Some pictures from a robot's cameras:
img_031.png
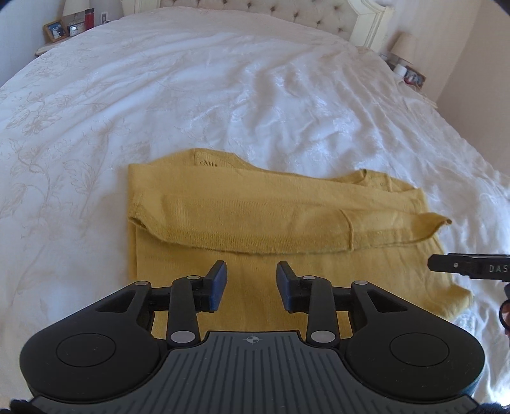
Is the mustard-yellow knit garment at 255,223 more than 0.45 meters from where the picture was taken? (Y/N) N
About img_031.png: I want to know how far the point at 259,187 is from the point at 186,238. about 0.105 meters
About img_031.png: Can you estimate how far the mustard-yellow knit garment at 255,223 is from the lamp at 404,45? about 1.995 meters
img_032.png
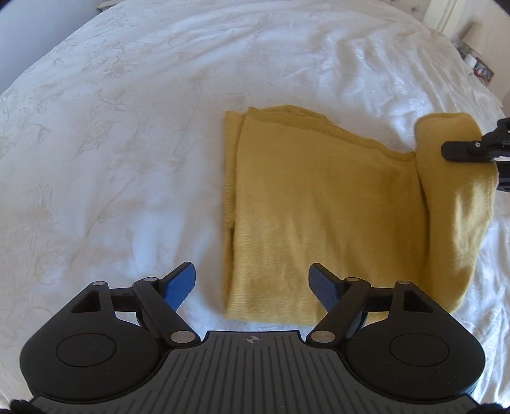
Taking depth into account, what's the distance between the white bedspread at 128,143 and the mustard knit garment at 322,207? about 0.232 meters
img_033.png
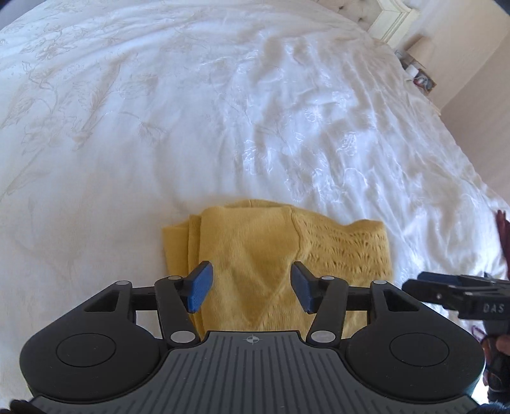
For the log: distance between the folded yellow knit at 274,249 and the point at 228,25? about 0.546 meters
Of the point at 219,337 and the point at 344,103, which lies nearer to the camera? the point at 219,337
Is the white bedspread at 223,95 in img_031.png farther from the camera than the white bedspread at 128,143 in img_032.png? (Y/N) Y
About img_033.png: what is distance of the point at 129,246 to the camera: about 0.175 meters
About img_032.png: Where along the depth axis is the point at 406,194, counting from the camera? about 0.250 meters
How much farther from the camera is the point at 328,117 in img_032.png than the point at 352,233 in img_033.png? 0.065 meters
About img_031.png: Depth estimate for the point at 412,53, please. about 1.218 meters
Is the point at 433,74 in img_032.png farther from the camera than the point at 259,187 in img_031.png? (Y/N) Y
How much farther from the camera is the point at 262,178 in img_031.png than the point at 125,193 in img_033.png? 0.091 meters
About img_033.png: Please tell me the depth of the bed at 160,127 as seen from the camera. about 0.237 meters
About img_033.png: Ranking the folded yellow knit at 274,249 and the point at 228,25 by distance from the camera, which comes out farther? the point at 228,25
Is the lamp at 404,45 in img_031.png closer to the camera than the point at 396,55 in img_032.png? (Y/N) N
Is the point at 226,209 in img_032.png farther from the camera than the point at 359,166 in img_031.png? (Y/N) N
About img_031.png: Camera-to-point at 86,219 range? about 0.202 meters
